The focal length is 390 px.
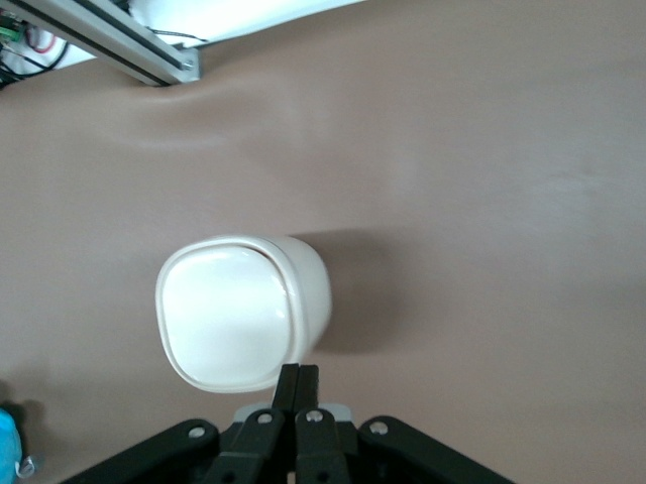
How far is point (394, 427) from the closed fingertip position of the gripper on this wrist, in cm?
6.1

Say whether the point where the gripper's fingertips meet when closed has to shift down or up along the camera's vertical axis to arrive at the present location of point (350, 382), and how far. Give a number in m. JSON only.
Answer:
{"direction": "down", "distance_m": 0.105}

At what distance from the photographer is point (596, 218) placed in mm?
375

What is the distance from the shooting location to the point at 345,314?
437 millimetres

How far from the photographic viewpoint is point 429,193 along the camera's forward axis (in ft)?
1.347

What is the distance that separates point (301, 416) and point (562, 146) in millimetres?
387

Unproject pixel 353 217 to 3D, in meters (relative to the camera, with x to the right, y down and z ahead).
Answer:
(0.029, -0.028, 0.431)

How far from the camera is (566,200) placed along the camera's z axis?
38.0 cm

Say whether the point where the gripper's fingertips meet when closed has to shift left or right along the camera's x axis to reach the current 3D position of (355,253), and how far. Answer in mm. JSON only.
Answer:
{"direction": "right", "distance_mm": 41}

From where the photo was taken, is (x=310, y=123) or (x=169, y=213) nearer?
(x=310, y=123)

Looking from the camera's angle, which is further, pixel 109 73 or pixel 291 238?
pixel 109 73

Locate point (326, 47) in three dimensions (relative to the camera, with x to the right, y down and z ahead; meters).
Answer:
(-0.001, -0.217, 0.429)

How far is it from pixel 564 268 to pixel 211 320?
33.9cm

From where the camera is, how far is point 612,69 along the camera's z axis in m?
0.367

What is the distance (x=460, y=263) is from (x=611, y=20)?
269mm

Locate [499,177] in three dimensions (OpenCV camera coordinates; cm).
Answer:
(17.4, -6.6, 39.4)

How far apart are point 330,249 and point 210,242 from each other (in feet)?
0.501

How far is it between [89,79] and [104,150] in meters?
0.095

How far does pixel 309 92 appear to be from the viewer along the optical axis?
1.430 ft

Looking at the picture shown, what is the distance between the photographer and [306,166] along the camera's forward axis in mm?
441

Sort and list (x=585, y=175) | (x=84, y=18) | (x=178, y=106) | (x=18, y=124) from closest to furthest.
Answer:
(x=84, y=18)
(x=585, y=175)
(x=178, y=106)
(x=18, y=124)

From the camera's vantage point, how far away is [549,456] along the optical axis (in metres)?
0.393

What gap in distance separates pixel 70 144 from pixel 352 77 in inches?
15.22

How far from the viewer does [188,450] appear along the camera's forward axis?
3.75 inches

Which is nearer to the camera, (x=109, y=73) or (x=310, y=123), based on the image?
(x=310, y=123)

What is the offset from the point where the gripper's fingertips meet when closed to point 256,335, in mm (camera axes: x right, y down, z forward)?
(-47, 21, 156)

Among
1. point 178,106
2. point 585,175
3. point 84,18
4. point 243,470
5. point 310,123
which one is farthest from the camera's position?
point 178,106
